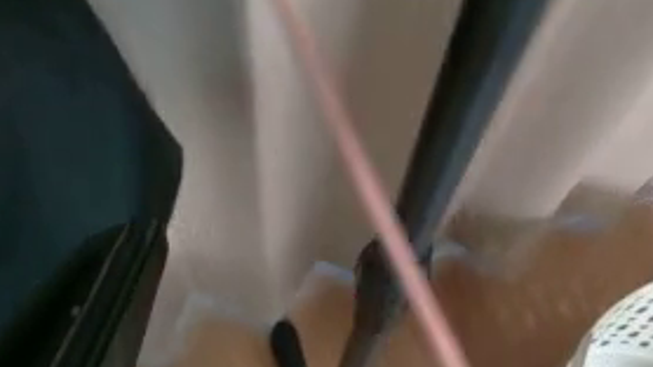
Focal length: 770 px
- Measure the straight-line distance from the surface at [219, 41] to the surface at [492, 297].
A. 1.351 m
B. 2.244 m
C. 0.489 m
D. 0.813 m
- D.
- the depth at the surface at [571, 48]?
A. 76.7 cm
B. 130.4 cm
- A.
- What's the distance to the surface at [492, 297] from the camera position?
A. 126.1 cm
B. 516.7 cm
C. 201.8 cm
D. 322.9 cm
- A.
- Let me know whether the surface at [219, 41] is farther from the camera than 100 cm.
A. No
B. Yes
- A.
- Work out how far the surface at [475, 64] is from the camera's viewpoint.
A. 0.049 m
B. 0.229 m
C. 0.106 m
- B.
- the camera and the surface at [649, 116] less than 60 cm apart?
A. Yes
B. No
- B.
